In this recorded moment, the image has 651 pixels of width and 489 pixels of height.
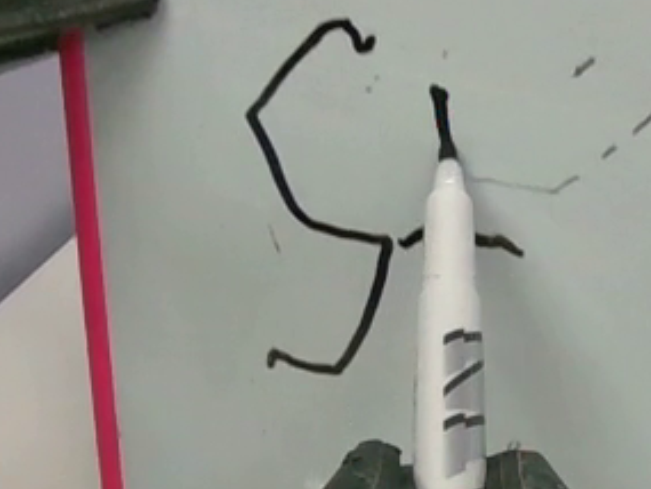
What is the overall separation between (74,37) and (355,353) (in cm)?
8.6

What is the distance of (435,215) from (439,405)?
38mm

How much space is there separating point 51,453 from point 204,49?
307 millimetres

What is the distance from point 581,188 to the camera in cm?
16.5

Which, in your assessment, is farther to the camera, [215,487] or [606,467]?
[215,487]

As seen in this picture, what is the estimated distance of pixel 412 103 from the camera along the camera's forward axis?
0.181 meters

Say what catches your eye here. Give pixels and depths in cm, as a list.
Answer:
- marker (448, 371): 14.1 cm

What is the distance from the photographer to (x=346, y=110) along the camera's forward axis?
188mm

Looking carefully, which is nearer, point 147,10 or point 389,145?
point 389,145

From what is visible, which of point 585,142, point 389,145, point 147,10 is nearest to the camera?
point 585,142

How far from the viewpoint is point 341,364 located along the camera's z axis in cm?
19.8

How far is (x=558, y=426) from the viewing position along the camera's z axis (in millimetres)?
172

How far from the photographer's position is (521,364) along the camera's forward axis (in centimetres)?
17.6

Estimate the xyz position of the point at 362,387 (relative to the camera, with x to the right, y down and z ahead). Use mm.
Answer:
(8, 28, 196)

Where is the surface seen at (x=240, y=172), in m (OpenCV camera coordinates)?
(-0.016, -0.014, 0.201)

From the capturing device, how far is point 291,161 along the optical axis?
195 millimetres

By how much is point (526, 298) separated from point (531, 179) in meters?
0.021

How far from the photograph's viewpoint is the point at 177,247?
0.213 meters
